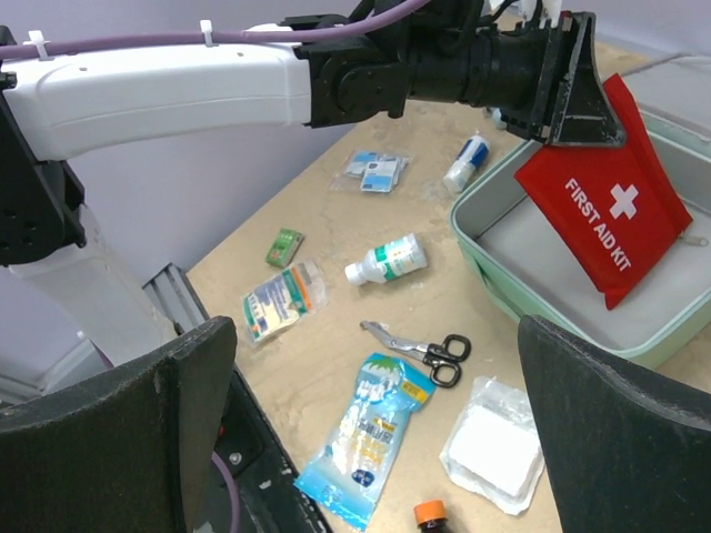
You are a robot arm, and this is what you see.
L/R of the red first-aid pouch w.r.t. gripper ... right
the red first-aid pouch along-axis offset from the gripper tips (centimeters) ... 25
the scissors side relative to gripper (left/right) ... right
